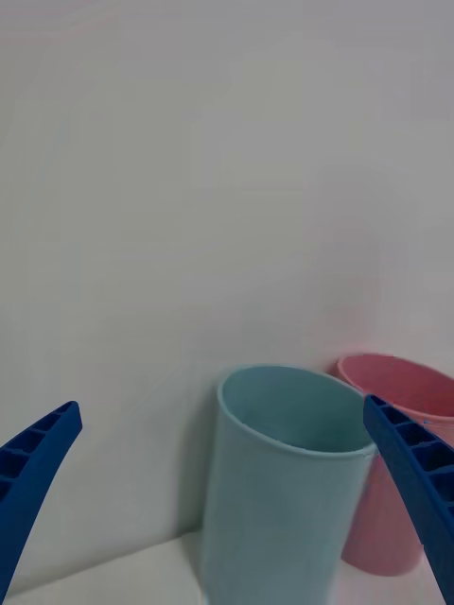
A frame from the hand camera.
**Question:** What depth would a depth sensor at the camera report for the light blue bin seen at <285, 482>? If something is missing from the image, reply not visible.
**Answer:** Its depth is about 30.9 cm.

**Question:** How far is the spot at <286, 503> to the spot at <77, 233>?
**Answer:** That's roughly 28.9 cm.

**Question:** Find the distance between the pink bin seen at <382, 520> and the camera. If something is missing from the image, reply not visible.
**Answer:** I'd estimate 42.1 cm.

